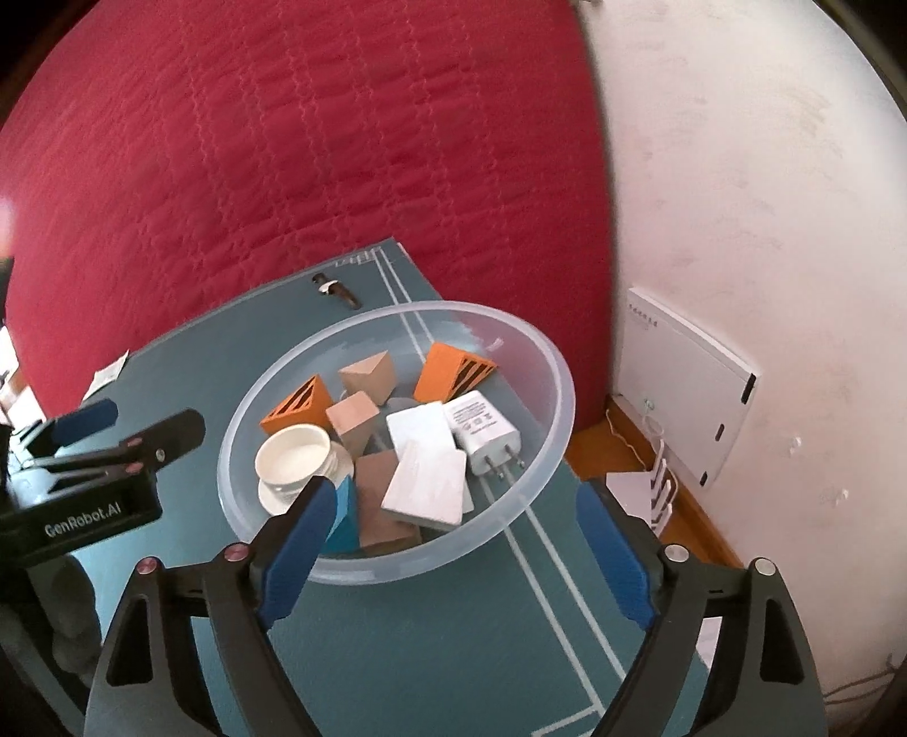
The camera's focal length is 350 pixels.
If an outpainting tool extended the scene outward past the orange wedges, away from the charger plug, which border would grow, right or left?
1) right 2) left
2
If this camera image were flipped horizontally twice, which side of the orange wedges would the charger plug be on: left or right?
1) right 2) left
1
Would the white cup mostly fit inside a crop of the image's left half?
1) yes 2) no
1
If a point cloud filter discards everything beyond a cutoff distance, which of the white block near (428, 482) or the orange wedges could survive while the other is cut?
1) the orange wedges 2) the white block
2
